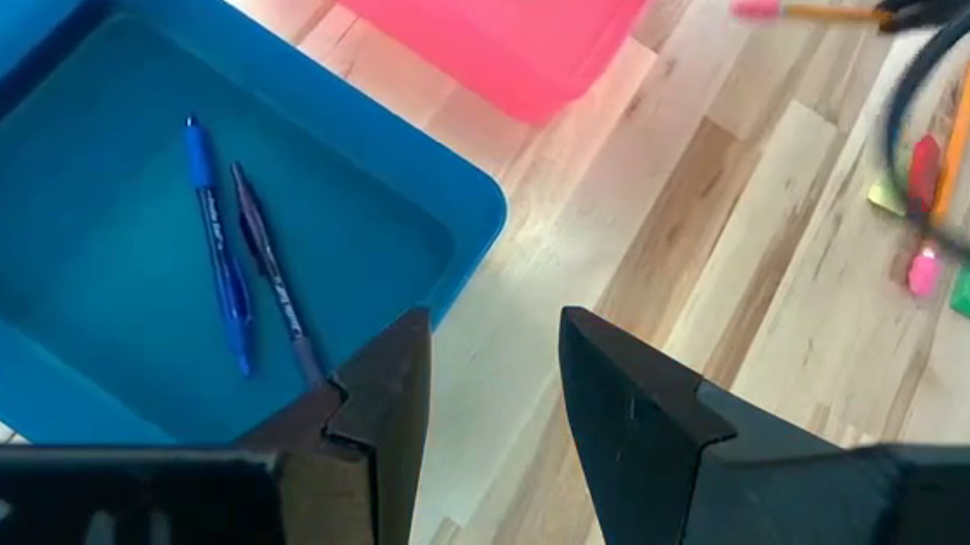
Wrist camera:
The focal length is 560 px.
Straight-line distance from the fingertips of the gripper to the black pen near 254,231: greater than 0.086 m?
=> Yes.
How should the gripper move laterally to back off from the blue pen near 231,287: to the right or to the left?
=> Right.
